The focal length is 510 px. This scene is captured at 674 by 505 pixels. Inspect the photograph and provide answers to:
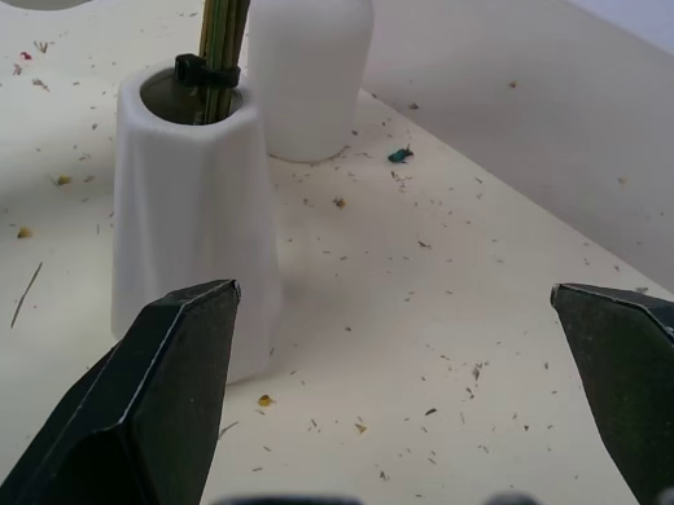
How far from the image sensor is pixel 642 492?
0.076 m

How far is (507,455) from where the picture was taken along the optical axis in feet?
0.844

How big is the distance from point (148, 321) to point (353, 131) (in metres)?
0.340

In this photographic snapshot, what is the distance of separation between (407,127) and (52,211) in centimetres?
26.2

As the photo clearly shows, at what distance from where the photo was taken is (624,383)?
8.0cm

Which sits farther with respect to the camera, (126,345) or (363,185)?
(363,185)

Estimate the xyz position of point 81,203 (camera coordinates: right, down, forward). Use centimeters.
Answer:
(-15.0, -2.9, 30.5)

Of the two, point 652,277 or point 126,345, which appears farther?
point 652,277

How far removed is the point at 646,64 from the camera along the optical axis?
0.580 m

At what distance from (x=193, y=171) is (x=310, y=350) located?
0.475ft

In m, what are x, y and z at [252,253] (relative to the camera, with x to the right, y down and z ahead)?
(-0.031, 0.000, 0.190)

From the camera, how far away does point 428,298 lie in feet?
1.016

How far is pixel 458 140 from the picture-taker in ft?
1.364

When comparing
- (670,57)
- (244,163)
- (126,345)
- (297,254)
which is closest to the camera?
(126,345)

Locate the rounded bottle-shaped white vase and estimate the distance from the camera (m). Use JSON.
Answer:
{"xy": [311, 45], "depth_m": 0.294}

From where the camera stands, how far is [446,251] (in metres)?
0.337

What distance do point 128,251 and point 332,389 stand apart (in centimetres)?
12.5

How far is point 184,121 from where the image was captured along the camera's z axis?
0.569 ft
